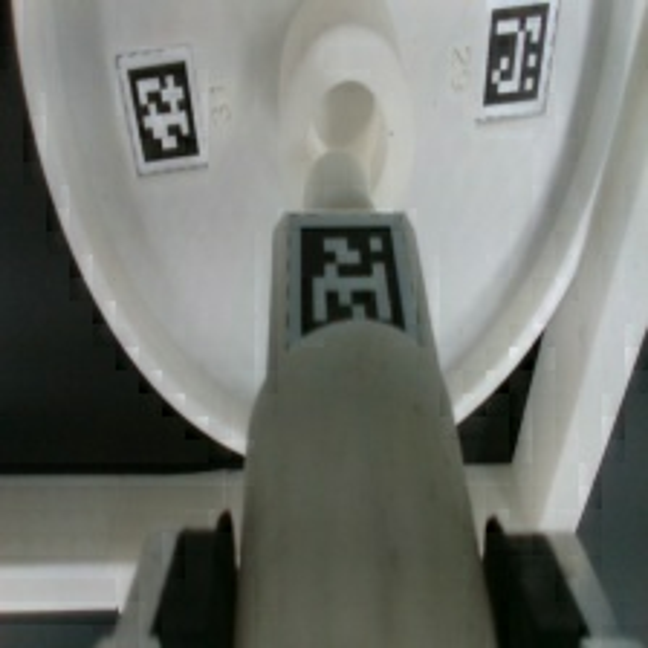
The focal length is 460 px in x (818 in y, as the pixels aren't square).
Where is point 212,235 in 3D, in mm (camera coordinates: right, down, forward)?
(-48, -19, 190)

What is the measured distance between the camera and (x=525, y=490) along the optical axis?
0.23m

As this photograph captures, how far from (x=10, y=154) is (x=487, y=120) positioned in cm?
18.2

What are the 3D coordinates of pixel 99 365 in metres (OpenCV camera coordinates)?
(-0.105, 0.012, 0.211)

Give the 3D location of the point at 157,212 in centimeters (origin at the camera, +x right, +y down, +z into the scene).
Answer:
(-6.9, -2.4, 18.4)

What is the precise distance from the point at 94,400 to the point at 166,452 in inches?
1.44

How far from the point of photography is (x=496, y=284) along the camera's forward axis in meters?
0.21

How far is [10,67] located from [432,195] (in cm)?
16.0

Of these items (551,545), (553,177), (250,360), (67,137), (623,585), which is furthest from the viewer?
(623,585)

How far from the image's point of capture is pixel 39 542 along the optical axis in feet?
0.72

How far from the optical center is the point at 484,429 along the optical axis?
0.24 m

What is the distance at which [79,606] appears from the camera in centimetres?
22.1

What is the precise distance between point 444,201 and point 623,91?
66 millimetres

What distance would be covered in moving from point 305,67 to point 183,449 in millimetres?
132

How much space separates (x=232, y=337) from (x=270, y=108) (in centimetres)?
6.6

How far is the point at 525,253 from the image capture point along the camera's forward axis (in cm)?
20.3

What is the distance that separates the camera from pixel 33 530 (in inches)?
8.74

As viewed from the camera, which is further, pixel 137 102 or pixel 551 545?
pixel 137 102

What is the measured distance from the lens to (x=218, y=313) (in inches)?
8.06

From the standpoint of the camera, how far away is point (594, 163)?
0.584 ft

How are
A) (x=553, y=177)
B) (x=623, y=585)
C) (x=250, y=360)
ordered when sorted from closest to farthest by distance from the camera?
1. (x=553, y=177)
2. (x=250, y=360)
3. (x=623, y=585)

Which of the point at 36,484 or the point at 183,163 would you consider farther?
the point at 36,484
